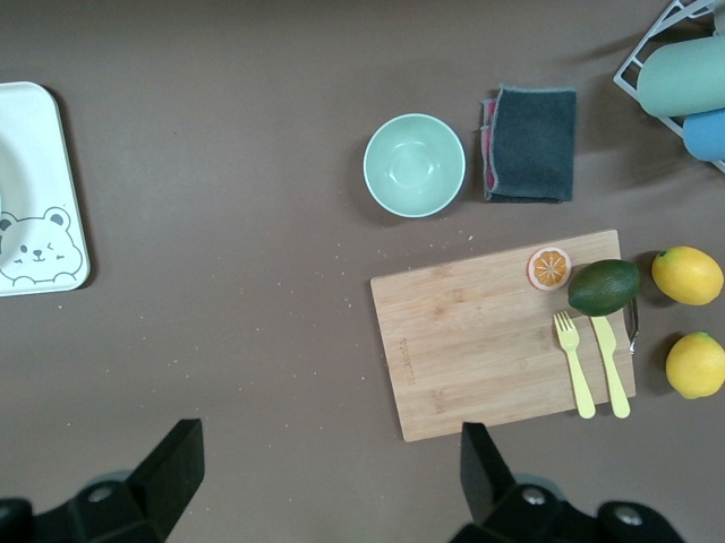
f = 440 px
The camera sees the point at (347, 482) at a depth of 64.0 cm.
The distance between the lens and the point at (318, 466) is 63.7 cm.
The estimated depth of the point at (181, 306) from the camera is 60.2 cm.
